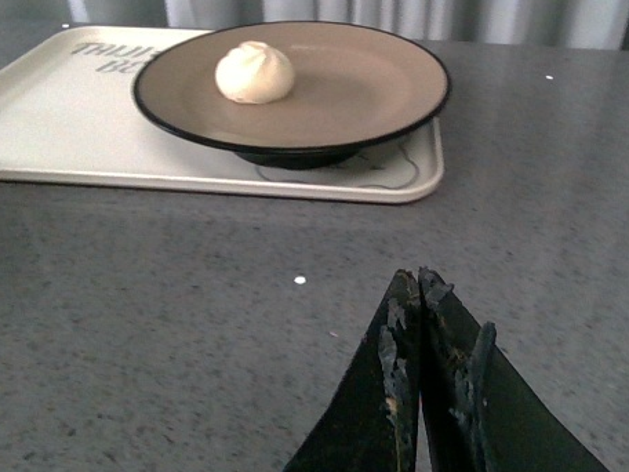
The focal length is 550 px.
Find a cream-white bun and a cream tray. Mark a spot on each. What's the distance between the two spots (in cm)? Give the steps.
Cream-white bun: pixel (257, 73), depth ~ 40.2 cm
Cream tray: pixel (28, 112), depth ~ 45.4 cm
Difference across the image ~ 20.2 cm
Depth difference = 45.4 - 40.2 = 5.2 cm
Straight-line distance = sqrt(difference across the image**2 + depth difference**2) = sqrt(20.2**2 + 5.2**2) = 20.9 cm
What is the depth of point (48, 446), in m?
0.216
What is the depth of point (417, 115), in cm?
36.4
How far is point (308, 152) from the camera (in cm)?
32.5
